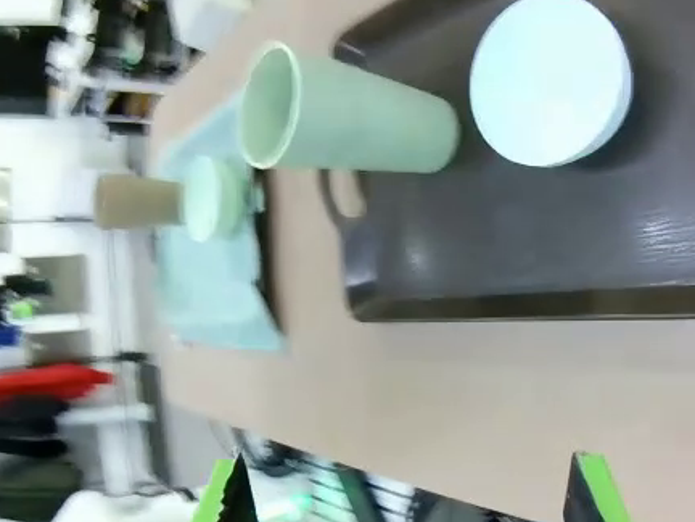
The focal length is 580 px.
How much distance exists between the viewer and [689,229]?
1.033 ft

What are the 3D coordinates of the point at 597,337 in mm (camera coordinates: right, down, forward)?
(171, 50, 371)

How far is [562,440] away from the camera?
39.2 cm

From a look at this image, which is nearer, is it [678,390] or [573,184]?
[678,390]

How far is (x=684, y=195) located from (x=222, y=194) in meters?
0.550

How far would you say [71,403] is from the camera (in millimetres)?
3629

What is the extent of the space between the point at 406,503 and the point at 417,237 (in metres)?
0.433

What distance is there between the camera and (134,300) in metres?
4.105

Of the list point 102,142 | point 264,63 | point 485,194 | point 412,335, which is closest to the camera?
point 264,63

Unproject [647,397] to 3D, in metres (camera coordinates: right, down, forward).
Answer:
(0.195, 0.086, 0.338)

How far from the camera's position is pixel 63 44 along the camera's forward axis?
282.8 cm

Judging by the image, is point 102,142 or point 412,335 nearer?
point 412,335

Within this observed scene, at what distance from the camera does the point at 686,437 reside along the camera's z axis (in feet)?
1.030

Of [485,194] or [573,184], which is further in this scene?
[485,194]

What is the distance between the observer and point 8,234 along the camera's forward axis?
11.745 feet

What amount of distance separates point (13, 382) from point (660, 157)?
12.682ft

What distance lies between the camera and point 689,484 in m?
0.309

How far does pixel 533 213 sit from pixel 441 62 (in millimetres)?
165

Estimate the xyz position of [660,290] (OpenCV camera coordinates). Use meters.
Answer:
(0.194, 0.016, 0.327)

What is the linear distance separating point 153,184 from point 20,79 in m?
3.546

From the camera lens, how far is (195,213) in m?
0.784

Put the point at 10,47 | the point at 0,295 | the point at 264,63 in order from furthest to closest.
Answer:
the point at 10,47 → the point at 0,295 → the point at 264,63

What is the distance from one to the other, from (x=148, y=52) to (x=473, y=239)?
3.034 metres
